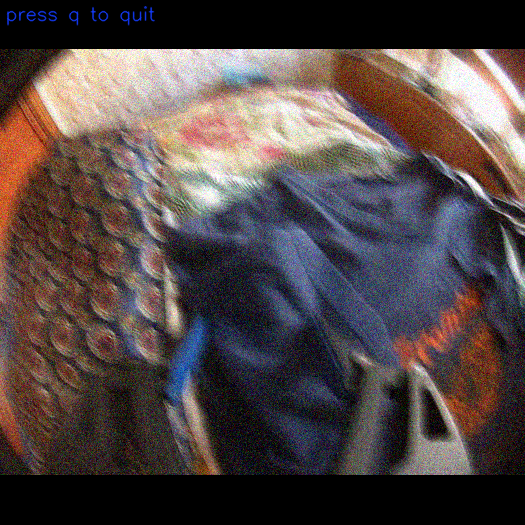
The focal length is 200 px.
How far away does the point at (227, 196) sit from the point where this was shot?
39.4 cm
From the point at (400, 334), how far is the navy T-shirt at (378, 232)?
7.7 cm
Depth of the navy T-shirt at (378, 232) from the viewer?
13.5 cm
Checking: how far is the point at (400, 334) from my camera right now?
10.8 cm
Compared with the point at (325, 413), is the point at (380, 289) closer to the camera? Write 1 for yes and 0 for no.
0
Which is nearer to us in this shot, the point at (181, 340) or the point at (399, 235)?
The point at (181, 340)
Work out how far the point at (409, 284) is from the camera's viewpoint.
12.0 cm
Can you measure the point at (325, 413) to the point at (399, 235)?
13.9 cm
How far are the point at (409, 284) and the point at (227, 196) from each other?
36.3 cm
